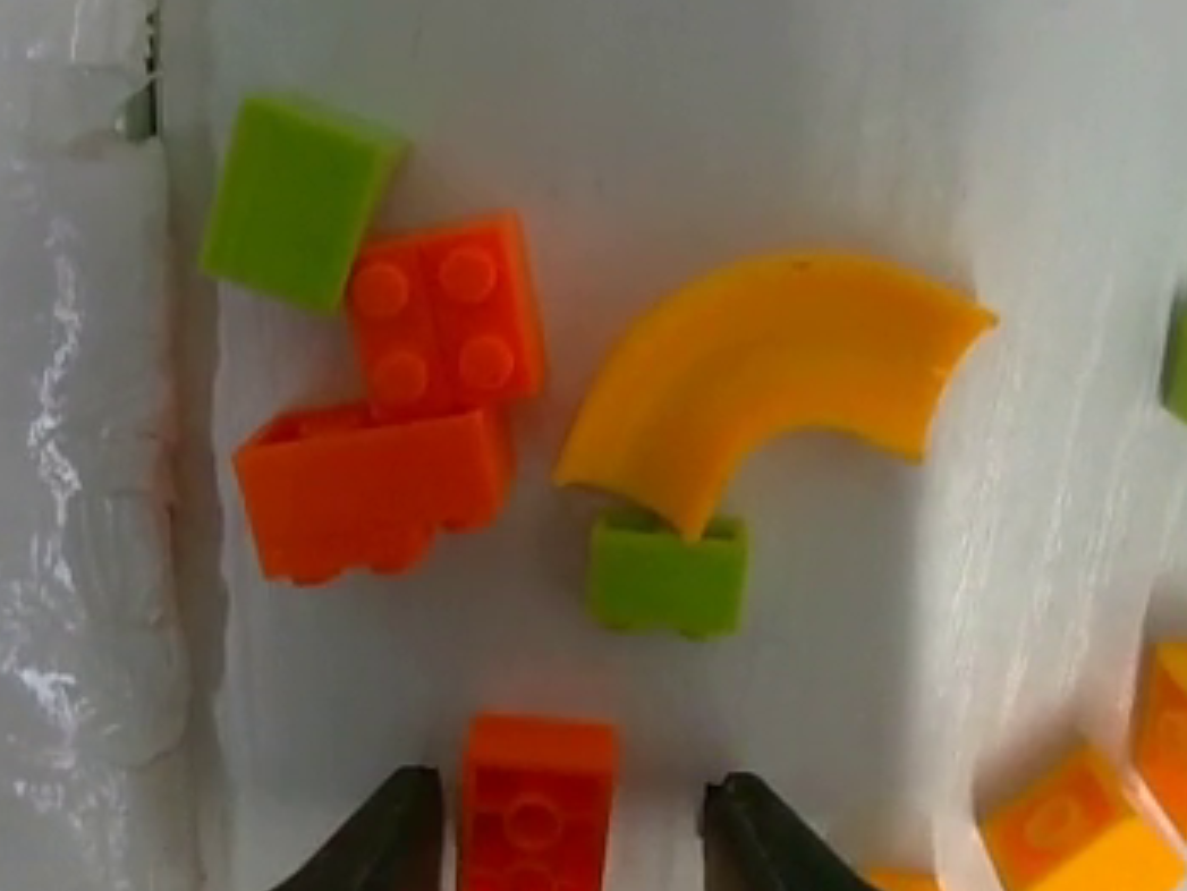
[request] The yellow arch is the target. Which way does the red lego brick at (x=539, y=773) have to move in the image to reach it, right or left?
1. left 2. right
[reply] 2
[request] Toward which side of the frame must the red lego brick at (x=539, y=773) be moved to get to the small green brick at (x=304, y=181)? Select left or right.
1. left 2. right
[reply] 1
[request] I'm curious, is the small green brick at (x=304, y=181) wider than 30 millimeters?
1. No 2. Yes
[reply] 1
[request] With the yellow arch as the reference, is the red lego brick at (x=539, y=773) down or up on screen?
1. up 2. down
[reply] 2
